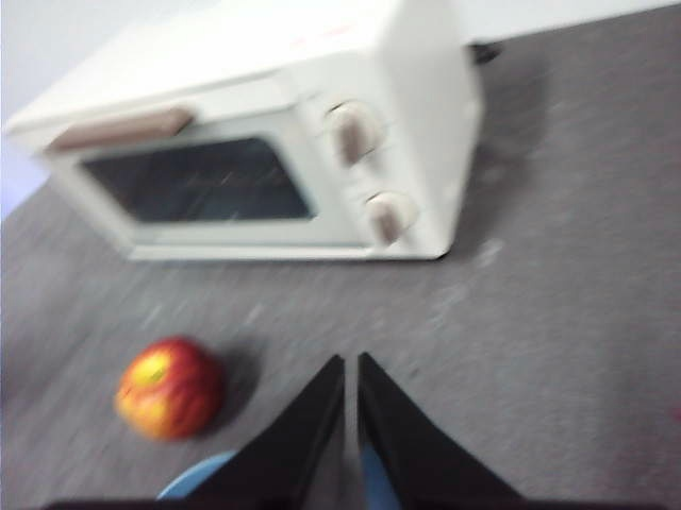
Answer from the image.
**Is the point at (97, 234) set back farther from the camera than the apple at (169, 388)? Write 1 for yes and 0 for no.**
1

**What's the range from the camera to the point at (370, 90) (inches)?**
About 11in.

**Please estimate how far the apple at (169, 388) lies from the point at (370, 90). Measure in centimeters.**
Roughly 24cm.

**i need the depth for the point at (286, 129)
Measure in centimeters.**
I'd estimate 33cm.

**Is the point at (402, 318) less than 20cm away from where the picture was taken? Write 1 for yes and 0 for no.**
0

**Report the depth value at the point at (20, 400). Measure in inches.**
Looks like 19in.

